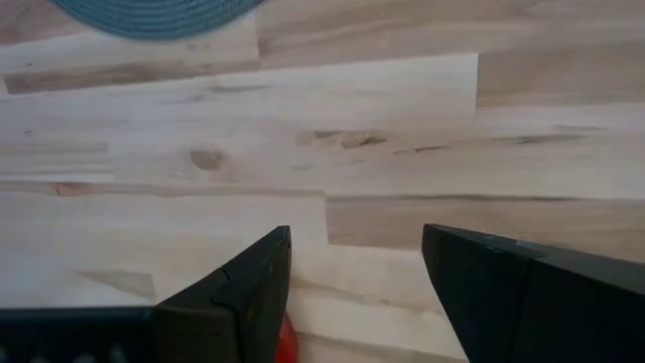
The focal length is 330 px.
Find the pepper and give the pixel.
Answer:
(284, 347)

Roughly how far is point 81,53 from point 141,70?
65 millimetres

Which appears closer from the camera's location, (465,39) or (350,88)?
(465,39)

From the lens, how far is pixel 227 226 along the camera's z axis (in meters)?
0.28

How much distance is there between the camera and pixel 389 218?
9.24 inches

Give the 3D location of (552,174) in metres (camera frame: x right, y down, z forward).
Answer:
(0.135, -0.005, 0.196)

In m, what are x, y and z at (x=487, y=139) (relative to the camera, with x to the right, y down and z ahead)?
(0.098, -0.027, 0.202)

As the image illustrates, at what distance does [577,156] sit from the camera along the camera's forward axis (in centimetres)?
19.0

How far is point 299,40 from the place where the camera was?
220 mm

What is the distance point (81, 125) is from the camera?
0.989ft

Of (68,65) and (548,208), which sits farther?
(68,65)

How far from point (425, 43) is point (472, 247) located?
15.7 centimetres

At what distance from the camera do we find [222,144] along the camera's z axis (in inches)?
10.26

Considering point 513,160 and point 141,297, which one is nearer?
point 513,160

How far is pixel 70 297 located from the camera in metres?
0.38

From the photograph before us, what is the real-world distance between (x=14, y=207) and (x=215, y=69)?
1.042ft

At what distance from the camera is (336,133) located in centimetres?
23.0

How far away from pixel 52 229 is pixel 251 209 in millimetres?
258
